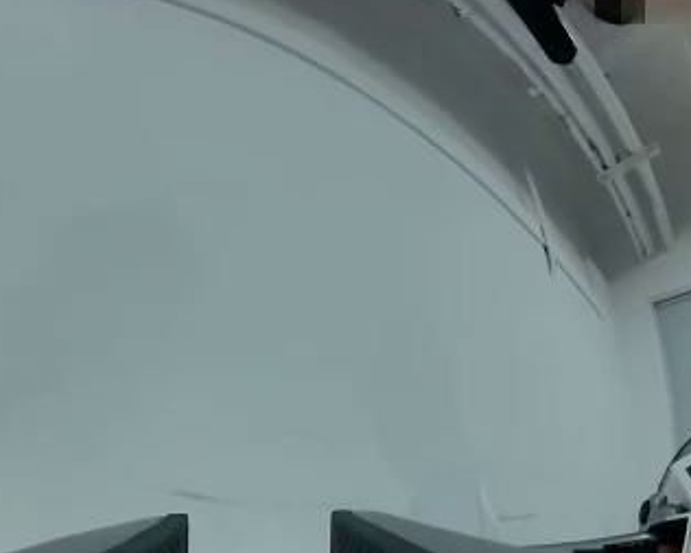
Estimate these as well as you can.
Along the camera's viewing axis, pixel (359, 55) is 127.8 centimetres out.
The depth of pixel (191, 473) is 32.7 centimetres.
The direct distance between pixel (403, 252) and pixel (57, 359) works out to 69.6 centimetres.
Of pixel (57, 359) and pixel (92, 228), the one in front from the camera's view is pixel (57, 359).
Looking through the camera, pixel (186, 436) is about 34.5 centimetres away.
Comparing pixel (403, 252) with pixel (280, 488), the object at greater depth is pixel (403, 252).
